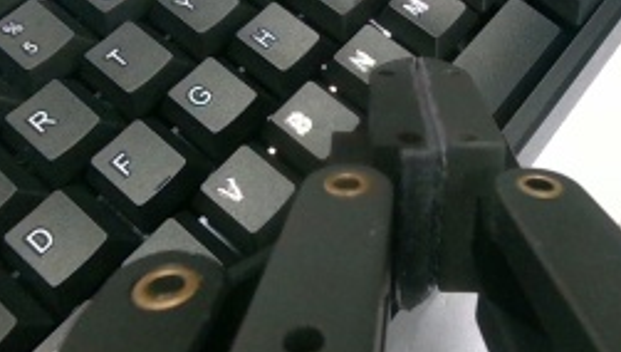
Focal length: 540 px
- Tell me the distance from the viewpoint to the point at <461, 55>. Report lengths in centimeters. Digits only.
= 11
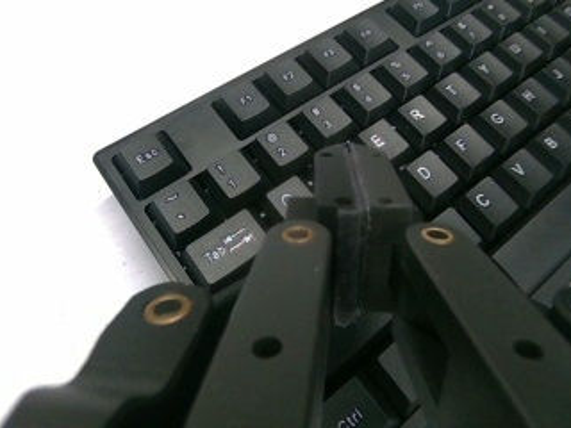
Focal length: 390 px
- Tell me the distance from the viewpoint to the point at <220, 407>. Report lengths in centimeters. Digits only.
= 5
